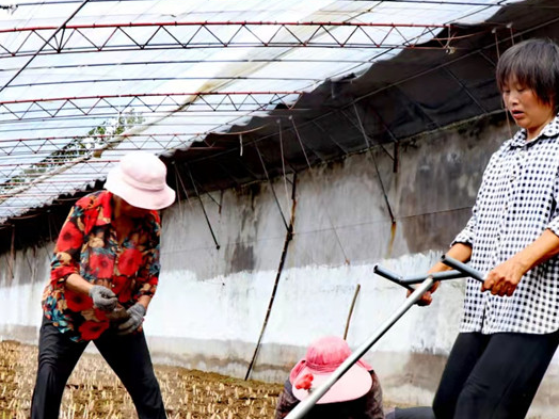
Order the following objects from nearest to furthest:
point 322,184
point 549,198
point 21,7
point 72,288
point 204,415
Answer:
point 549,198, point 72,288, point 204,415, point 21,7, point 322,184

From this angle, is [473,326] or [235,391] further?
[235,391]

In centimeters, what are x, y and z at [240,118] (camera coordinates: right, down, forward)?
(-63, -145, 1436)

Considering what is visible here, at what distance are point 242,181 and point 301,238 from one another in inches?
99.3

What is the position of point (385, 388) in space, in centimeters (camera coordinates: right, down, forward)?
(137, 233, 1152)

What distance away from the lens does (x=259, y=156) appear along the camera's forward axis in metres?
15.1

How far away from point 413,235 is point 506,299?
8601 mm

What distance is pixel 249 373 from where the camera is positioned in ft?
47.5

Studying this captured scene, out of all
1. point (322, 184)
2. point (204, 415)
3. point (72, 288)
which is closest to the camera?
point (72, 288)

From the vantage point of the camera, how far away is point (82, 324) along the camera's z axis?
4018mm

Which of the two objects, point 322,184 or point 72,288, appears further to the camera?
point 322,184

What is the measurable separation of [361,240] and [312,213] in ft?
5.17

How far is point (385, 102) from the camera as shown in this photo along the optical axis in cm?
1176

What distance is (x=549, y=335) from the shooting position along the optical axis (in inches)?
109

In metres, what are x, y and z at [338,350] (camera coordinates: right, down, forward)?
(0.28, 0.68, 4.27)

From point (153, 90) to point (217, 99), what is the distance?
965 mm

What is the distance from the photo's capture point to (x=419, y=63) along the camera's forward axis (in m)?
10.6

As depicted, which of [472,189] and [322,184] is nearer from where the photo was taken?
[472,189]

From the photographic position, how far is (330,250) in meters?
13.2

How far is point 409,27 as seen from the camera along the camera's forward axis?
1003 cm

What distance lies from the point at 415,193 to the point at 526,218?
870cm

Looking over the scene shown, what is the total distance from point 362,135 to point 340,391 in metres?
8.84

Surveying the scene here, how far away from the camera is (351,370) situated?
426 centimetres
